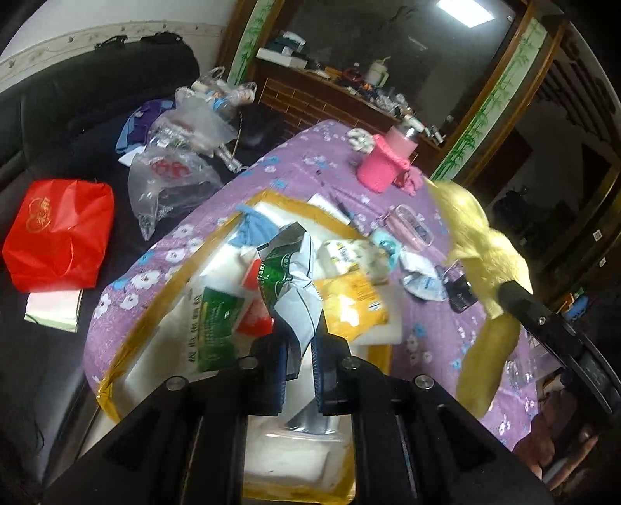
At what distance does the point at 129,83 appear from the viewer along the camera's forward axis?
1.996 feet

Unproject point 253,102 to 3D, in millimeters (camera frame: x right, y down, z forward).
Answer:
(-250, -835, 1112)

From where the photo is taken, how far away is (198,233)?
25.5 centimetres

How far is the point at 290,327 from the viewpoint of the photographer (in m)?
0.094

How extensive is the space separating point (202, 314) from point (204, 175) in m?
0.699

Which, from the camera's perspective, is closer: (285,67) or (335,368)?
(335,368)

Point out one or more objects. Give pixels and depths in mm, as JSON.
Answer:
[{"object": "loose small white-and-blue packets", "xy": [421, 278], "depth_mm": 334}, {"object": "green tissue pack", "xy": [217, 323], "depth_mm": 158}, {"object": "red-and-white pack", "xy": [254, 311], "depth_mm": 177}, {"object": "shallow yellow-rimmed white tray", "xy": [128, 342], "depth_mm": 132}, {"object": "crumpled green-and-white plastic tissue packet", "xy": [289, 288], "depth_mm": 102}, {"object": "yellow pack", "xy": [353, 299], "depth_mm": 188}]

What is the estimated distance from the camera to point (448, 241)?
1.760 ft

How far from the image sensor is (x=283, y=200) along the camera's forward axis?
1.004 ft

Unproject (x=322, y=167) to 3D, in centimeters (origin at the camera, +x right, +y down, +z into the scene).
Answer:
(4.9, -17.9, 46.7)

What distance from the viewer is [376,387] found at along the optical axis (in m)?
0.066

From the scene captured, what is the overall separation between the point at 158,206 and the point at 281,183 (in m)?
0.447

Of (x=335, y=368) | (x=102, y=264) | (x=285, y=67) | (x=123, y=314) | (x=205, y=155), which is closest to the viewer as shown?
(x=335, y=368)

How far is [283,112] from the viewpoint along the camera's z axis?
1219mm

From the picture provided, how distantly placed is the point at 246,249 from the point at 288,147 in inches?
12.33

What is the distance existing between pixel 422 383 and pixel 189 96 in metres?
1.002

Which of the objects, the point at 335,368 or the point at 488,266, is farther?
the point at 488,266

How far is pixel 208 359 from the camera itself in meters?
0.142
